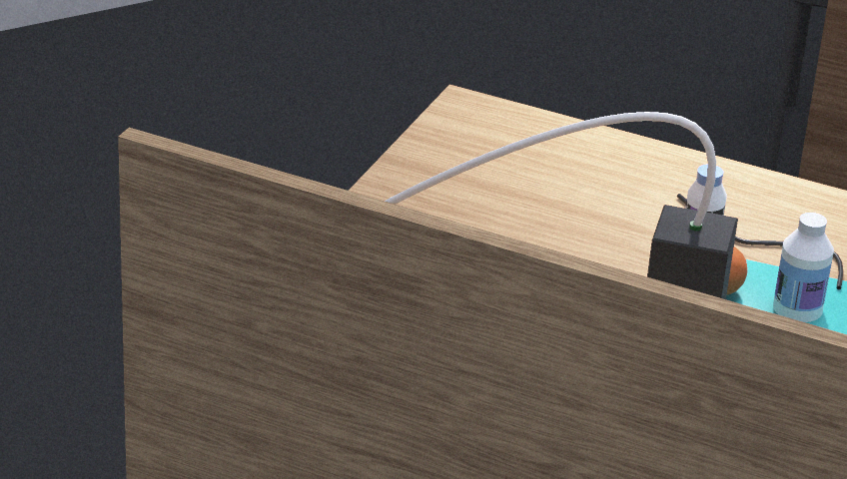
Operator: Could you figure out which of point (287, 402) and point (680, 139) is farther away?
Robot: Point (680, 139)
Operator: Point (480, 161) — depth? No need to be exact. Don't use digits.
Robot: Two hundred forty-seven centimetres
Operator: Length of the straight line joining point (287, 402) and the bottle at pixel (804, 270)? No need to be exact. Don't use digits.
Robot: Sixty-three centimetres
